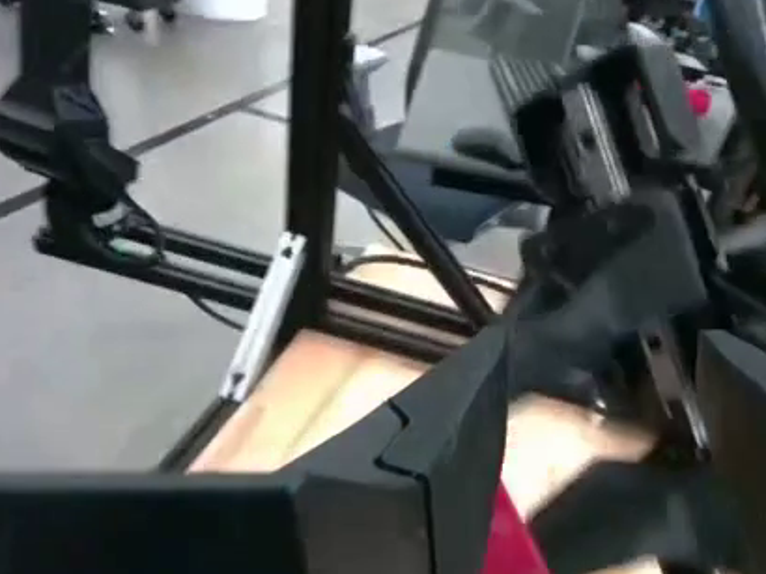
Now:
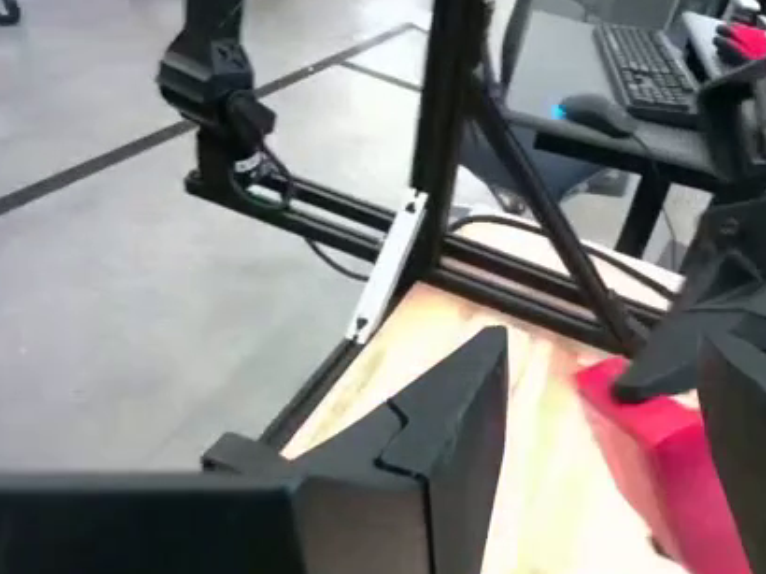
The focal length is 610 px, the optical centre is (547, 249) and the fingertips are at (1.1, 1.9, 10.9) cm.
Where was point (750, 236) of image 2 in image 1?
[566, 256]
